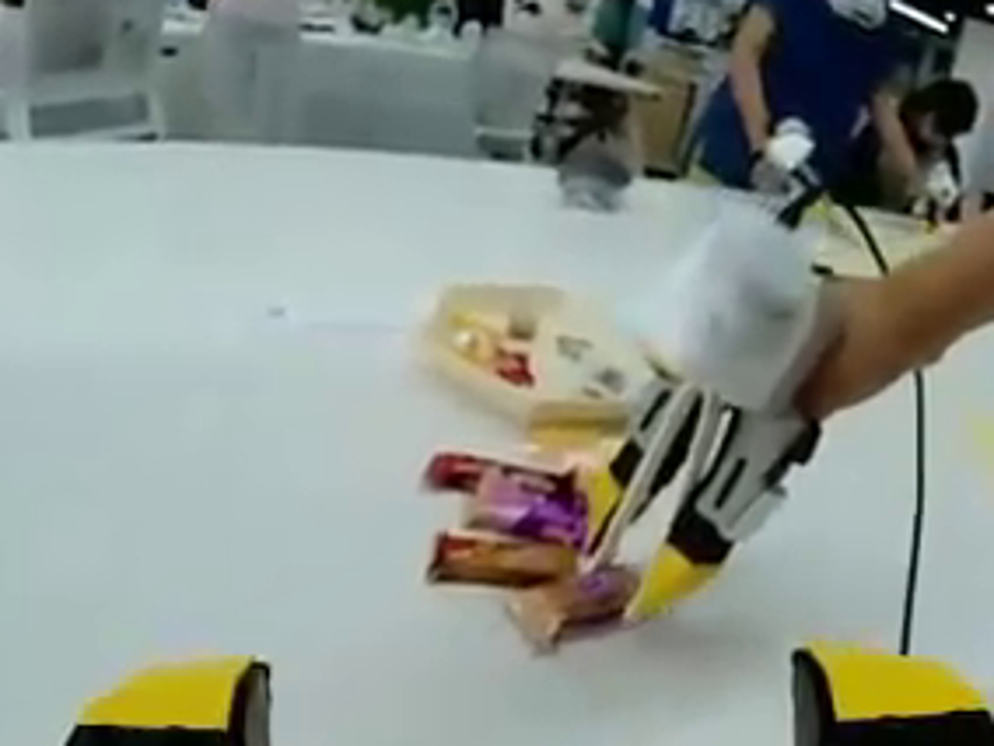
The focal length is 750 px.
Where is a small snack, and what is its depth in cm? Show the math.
Position in the image: (491, 562)
Opposite edges: (432, 557), (576, 565)
Apparent span = sqrt((576 - 432)^2 + (565 - 557)^2) = 144 px
True span ≈ 8.1 cm
Distance from the camera = focal length * true span / apparent span = 750 * 8.1 / 144 = 42.2 cm
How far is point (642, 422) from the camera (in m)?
0.380
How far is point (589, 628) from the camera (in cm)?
37.4
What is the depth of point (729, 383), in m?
0.294
